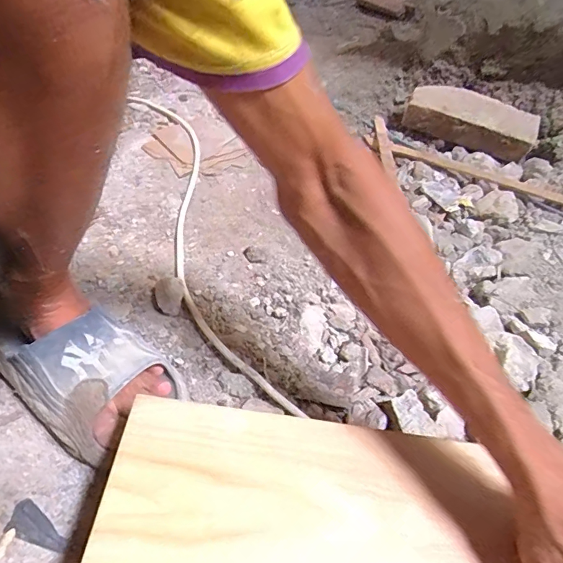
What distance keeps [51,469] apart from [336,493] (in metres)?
0.28

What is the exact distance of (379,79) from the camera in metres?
0.94

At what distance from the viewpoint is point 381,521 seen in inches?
13.82

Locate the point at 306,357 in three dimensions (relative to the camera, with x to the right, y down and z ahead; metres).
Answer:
(0.030, 0.092, 0.535)

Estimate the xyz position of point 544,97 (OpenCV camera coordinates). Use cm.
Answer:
(51.4, -36.0, 86.0)

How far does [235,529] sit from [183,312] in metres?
0.29

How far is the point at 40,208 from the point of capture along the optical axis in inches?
10.44

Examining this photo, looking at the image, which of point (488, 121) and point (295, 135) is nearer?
point (295, 135)

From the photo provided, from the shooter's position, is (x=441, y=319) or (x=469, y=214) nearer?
(x=441, y=319)

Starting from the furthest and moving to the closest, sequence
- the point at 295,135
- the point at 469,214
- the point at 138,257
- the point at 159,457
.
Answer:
the point at 469,214, the point at 138,257, the point at 159,457, the point at 295,135

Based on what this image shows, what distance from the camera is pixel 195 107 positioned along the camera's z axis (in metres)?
0.92

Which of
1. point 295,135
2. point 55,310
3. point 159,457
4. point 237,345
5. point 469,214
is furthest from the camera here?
point 469,214

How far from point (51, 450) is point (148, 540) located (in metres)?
0.19

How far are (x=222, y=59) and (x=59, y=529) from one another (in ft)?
1.33

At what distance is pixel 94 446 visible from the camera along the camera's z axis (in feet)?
1.33

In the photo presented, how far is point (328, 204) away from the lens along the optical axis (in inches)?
12.46

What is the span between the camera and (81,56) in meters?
0.15

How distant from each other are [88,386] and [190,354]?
0.13 m

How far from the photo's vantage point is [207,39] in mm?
235

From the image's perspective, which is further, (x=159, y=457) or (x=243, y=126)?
(x=159, y=457)

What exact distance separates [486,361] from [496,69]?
2.646 ft

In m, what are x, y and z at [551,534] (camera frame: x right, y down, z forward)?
(0.180, 0.168, 0.293)

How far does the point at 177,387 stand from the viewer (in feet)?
1.52
